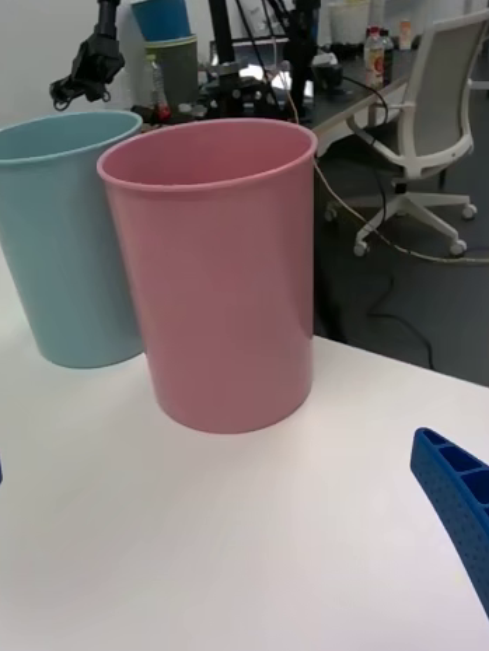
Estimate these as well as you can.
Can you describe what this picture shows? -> A pink bin and a light blue bin stand on a white table, with an office chair and a cluttered desk in the background.
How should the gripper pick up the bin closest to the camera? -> Pinch its rim gently from above
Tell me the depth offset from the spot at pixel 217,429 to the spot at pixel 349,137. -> ~193.0 cm
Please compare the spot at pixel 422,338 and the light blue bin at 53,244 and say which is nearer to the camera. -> the light blue bin at 53,244
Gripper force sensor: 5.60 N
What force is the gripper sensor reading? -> 5.60 N
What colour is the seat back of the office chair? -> Light grey
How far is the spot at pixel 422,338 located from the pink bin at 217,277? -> ~170.1 cm
